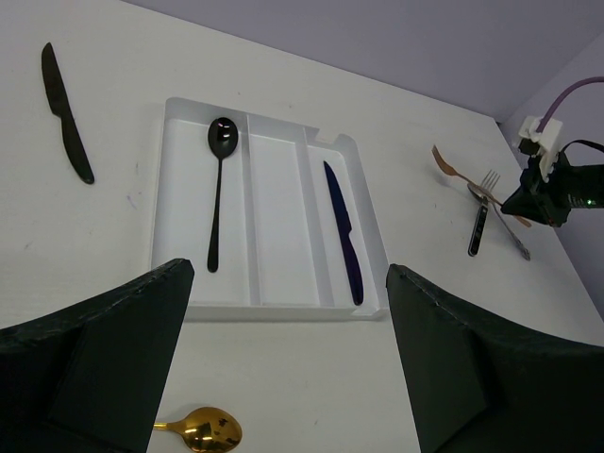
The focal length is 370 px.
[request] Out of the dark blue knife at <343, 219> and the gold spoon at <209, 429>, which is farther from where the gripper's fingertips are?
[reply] dark blue knife
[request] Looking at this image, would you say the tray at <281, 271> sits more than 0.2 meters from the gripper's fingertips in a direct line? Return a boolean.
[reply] True
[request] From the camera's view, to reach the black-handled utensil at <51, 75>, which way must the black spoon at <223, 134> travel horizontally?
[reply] left
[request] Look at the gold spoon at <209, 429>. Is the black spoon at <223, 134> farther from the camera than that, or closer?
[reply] farther
